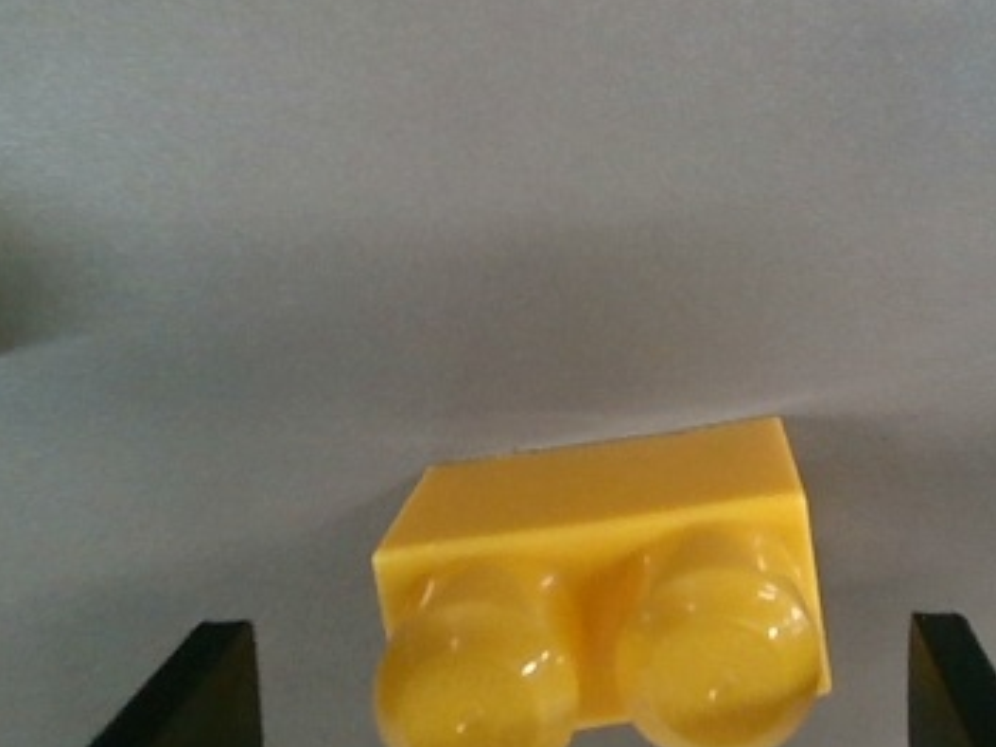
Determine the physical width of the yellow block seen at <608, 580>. approx. 5.8 centimeters
